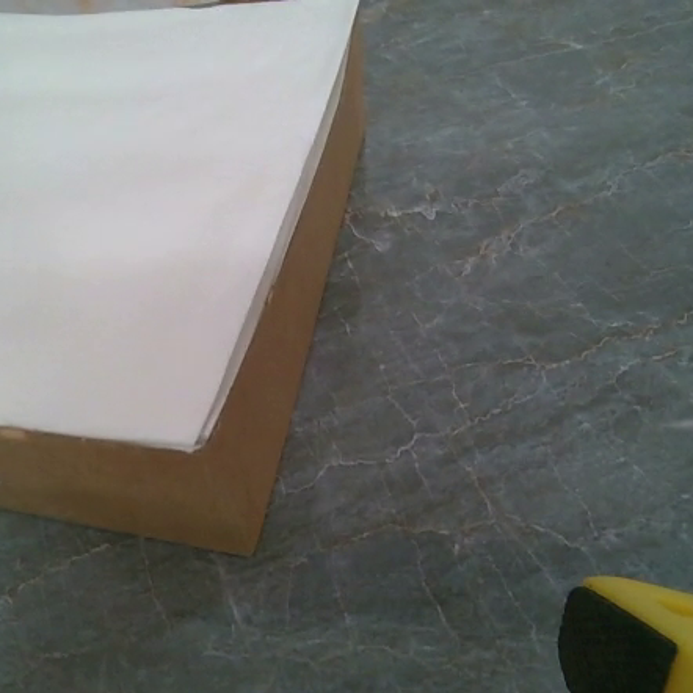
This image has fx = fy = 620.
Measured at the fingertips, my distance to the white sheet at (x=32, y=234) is 5.0 in.
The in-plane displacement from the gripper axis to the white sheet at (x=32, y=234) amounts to 2.6 in left and 1.3 in up.
